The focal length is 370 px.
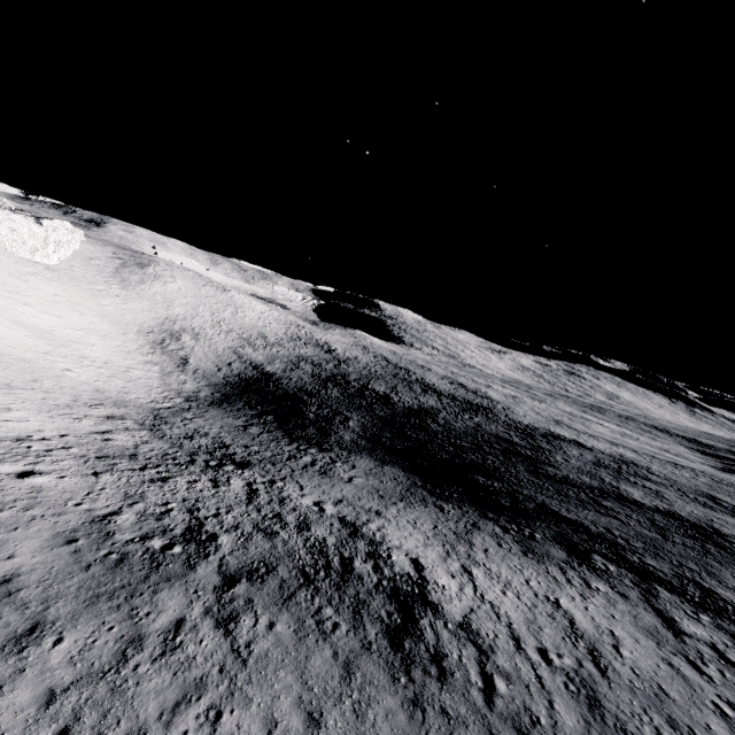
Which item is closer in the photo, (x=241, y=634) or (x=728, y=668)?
(x=241, y=634)

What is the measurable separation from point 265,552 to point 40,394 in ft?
99.2

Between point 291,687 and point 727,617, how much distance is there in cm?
2363

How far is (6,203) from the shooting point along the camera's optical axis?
6600cm

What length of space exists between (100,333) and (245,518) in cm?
5504

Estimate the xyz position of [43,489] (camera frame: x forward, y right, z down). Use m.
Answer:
(16.73, -14.77, 5.57)

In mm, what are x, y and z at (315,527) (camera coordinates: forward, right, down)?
(20500, -2915, 8937)

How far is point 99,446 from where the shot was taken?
25.5 metres

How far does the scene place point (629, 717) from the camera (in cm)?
1148

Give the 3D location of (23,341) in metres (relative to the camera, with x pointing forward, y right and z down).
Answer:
(41.53, -38.87, -2.92)

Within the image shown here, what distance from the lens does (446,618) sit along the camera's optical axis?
14.5m

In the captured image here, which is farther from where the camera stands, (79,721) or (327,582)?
(327,582)

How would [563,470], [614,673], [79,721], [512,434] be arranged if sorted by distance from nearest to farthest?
[79,721] < [614,673] < [563,470] < [512,434]

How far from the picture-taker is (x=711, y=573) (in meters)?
24.6

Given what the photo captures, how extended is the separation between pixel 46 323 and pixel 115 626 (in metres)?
54.9

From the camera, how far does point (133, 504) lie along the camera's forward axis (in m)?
17.8

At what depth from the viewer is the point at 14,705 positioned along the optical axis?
758 cm

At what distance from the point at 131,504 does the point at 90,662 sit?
32.7 ft

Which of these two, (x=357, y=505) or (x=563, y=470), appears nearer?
(x=357, y=505)

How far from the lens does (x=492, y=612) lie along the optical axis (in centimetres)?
1564

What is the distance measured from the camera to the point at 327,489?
28.3m

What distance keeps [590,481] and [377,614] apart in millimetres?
38385

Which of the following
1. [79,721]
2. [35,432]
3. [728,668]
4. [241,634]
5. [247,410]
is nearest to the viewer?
[79,721]
